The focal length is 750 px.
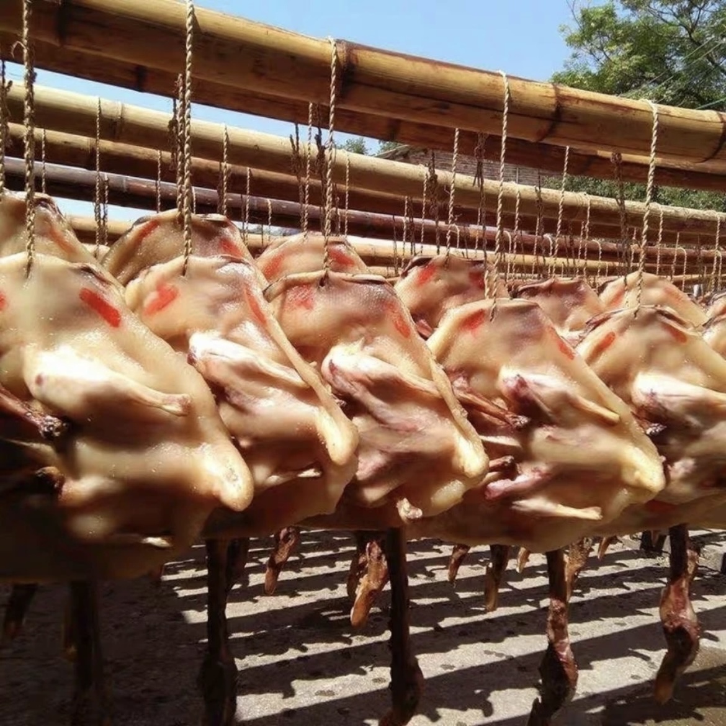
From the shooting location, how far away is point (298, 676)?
12.7ft

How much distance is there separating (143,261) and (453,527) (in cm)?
98

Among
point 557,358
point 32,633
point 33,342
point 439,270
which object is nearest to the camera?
point 33,342

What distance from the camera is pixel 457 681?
12.8 feet

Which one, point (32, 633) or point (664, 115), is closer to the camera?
point (664, 115)

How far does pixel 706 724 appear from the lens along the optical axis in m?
3.62

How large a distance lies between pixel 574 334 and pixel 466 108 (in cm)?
83

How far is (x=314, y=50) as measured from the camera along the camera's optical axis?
1.76 metres

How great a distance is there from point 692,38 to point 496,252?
22.6m

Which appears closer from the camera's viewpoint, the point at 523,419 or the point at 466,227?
the point at 523,419

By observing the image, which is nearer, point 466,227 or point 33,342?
point 33,342

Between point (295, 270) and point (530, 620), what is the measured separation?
344cm

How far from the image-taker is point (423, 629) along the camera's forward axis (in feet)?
14.9

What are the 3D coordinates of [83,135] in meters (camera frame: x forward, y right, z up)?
(3.01, -1.12, 0.91)

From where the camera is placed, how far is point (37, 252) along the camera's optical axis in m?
1.48

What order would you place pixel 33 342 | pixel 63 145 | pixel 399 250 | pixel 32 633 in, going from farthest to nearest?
pixel 399 250 → pixel 32 633 → pixel 63 145 → pixel 33 342

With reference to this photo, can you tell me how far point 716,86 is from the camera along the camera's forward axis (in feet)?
67.4

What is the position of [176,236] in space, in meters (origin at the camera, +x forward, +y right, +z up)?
(1.81, -0.45, 0.31)

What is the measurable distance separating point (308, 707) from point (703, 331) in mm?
2510

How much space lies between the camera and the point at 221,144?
312 centimetres

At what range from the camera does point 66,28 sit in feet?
5.02

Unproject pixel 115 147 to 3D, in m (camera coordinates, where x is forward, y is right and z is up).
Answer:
(3.47, -1.15, 1.00)

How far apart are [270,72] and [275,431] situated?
883 mm
